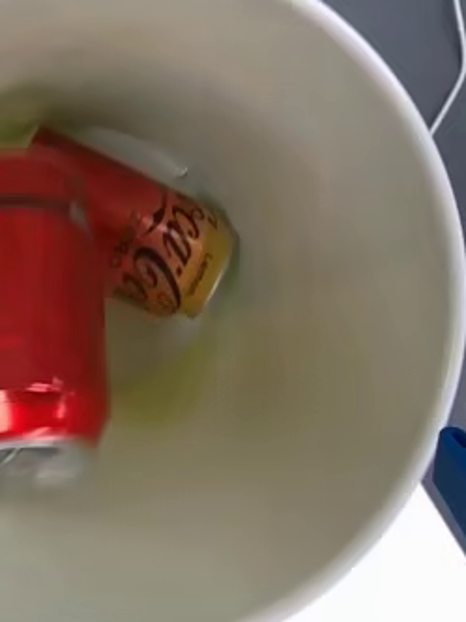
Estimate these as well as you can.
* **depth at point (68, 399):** 27.1 cm
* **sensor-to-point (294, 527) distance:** 25.3 cm
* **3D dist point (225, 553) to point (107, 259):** 17.9 cm
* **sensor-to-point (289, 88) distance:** 24.7 cm
